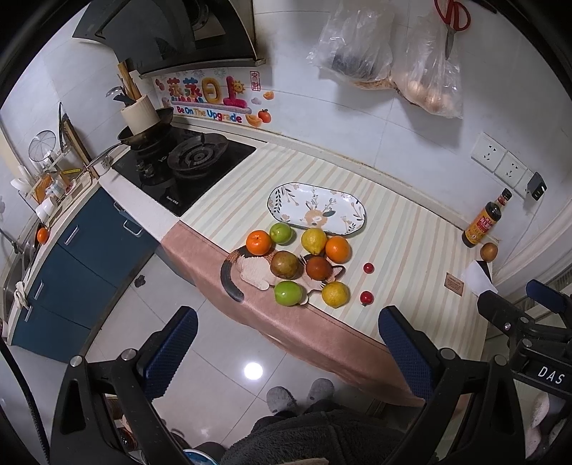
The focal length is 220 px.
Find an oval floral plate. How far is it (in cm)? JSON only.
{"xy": [343, 222], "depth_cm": 59.5}
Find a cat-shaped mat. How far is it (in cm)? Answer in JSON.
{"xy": [250, 270], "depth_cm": 53.2}
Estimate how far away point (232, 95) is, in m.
0.713
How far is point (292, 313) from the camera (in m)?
0.475
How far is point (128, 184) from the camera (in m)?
0.737
